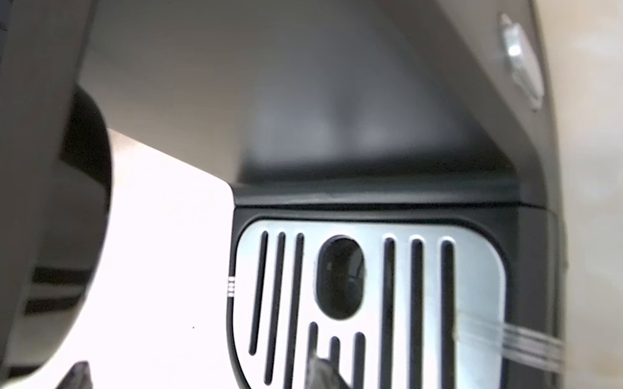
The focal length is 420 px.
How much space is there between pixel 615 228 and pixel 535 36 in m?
0.063

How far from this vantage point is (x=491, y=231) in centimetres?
15.3

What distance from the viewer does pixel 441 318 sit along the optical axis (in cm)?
15.6

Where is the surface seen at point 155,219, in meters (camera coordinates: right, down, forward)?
(-0.104, 0.016, 0.268)

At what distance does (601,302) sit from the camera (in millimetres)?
152

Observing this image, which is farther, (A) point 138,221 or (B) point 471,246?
(A) point 138,221

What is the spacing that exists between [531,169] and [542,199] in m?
0.010

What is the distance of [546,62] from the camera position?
0.564 ft

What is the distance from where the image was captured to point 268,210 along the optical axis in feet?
0.654

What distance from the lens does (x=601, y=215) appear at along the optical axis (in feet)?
0.513

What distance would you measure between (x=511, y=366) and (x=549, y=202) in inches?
1.86

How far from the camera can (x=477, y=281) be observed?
0.153 meters

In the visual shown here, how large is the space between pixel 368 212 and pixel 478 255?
37 millimetres

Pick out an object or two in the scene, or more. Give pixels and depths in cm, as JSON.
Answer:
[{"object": "drip tray", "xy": [370, 342], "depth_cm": 16.4}]

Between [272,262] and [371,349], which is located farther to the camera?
[272,262]

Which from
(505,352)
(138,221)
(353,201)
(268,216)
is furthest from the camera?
(138,221)

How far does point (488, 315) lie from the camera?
151 millimetres

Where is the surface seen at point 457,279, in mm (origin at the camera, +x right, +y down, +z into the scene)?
(44, 24, 156)
